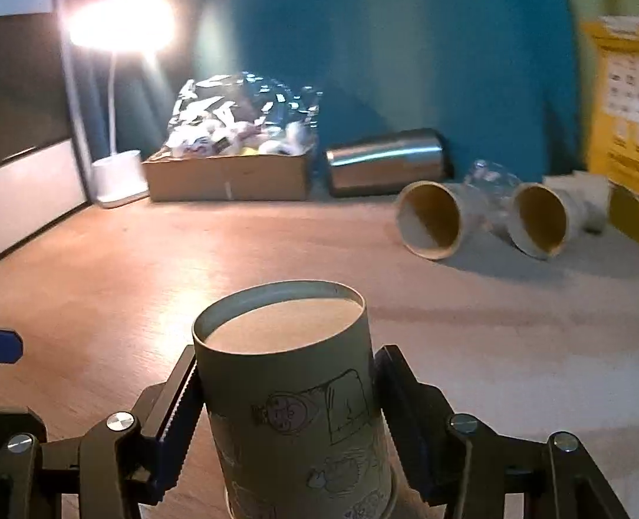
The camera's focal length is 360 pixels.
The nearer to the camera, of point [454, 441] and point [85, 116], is point [454, 441].
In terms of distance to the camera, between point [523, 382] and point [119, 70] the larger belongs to point [119, 70].
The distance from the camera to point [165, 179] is 0.502m.
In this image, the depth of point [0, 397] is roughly 0.173m.
